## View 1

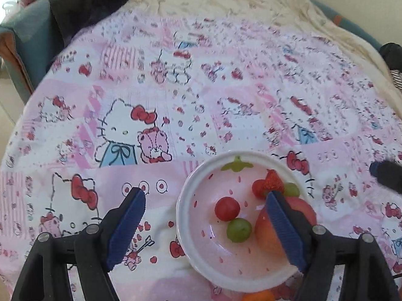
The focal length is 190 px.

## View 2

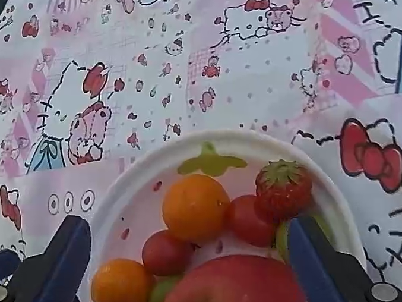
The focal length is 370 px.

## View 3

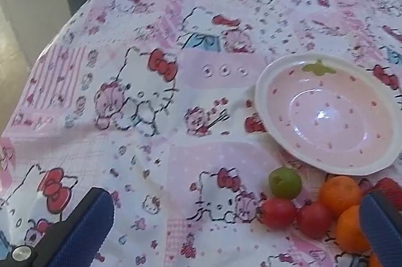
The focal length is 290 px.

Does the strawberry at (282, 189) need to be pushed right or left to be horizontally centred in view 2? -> Left.
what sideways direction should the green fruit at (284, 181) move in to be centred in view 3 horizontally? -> Left.
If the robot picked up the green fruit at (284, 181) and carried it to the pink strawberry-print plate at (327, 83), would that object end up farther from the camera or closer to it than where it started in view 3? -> Farther.
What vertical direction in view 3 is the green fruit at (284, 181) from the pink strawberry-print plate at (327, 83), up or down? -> Down.
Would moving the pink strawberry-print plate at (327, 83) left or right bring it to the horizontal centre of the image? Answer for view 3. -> Left.
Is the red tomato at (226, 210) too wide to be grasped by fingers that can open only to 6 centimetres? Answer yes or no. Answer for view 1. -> No.
